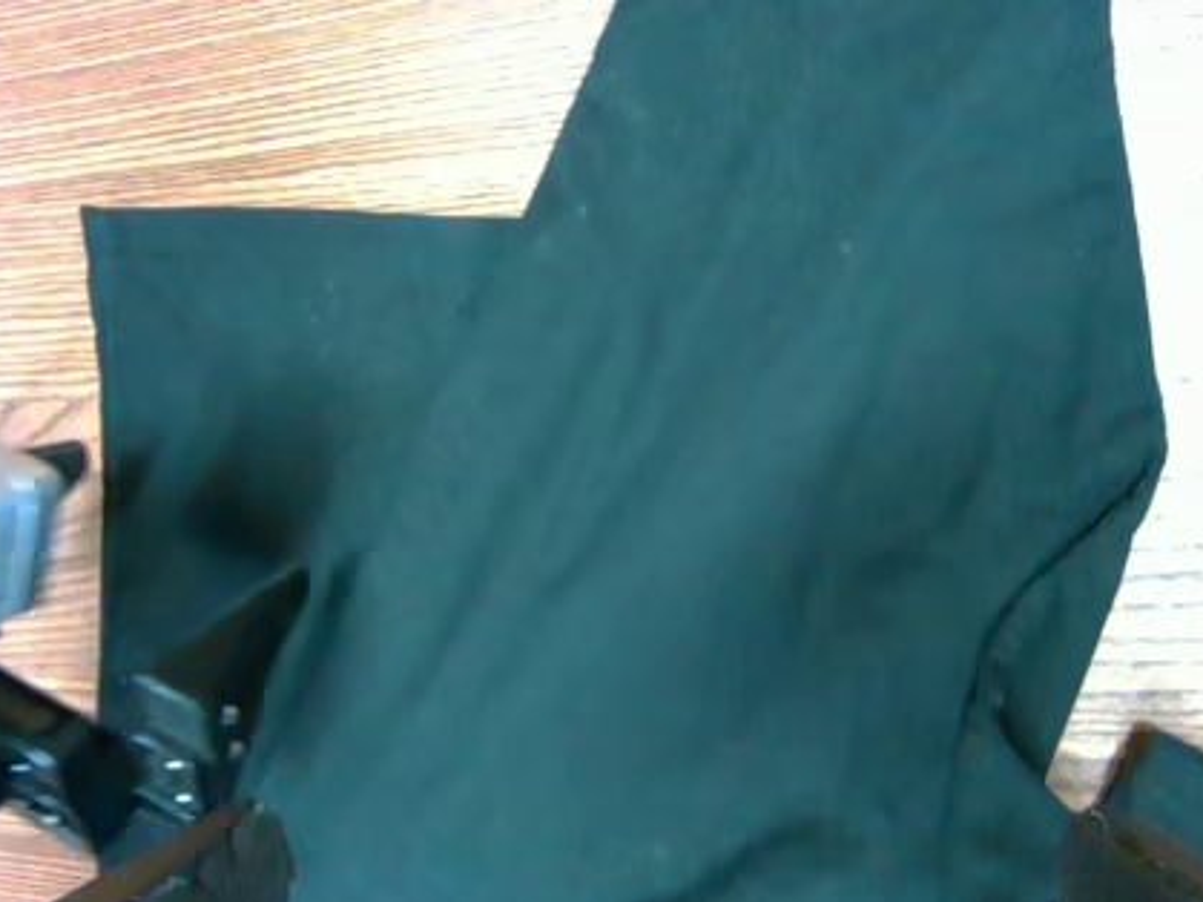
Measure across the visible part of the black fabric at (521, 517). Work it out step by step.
Actual span ≈ 38.9 cm
Endpoints: (107, 517), (1144, 517)
Span in pixels = 1144 − 107 = 1037 px
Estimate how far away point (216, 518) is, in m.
0.370
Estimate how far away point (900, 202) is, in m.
0.293
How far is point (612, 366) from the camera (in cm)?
32.2
